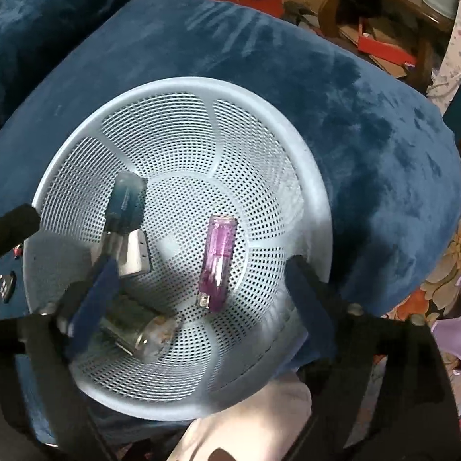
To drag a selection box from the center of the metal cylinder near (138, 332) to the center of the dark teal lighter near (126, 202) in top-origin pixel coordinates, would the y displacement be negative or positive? Negative.
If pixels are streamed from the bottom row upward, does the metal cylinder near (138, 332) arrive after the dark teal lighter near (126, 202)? No.
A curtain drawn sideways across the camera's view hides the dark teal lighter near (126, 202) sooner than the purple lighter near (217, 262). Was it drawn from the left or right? Left.
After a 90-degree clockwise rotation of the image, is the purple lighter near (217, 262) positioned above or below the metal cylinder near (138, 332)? Below.
